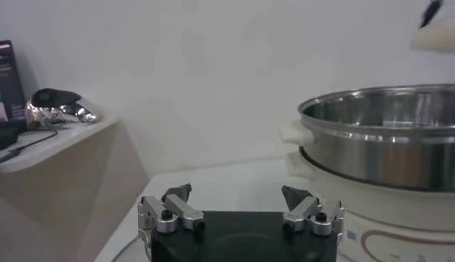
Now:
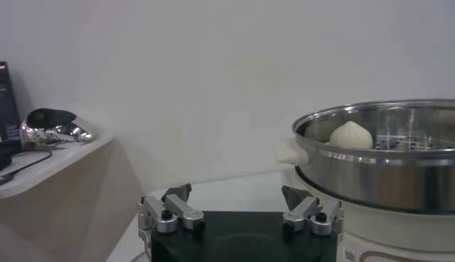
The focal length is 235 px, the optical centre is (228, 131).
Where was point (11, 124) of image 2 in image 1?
[17, 104]
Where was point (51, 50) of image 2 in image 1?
[56, 29]
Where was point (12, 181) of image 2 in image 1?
[18, 156]
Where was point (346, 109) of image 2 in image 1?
[353, 94]
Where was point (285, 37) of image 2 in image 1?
[292, 21]
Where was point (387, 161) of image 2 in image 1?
[393, 138]
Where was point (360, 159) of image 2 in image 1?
[366, 136]
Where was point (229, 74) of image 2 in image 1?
[235, 58]
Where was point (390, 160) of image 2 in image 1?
[397, 138]
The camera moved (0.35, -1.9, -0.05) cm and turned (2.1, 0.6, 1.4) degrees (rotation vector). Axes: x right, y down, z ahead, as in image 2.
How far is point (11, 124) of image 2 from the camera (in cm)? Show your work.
Same point in image 1: (17, 104)
Lens distortion: small
Without the rotation = (17, 104) rotated by (-2.1, -0.6, -1.4) degrees = (13, 118)
Parallax in y = 118 − 124 = -6 px, too small to triangulate
Depth by eye ≈ 65.5 cm
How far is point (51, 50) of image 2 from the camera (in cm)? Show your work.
Same point in image 1: (56, 29)
Lens distortion: small
Without the rotation = (56, 29) rotated by (-2.1, -0.6, -1.4) degrees = (52, 43)
Parallax in y = 43 − 50 = -7 px, too small to triangulate
Depth by eye ≈ 64.9 cm
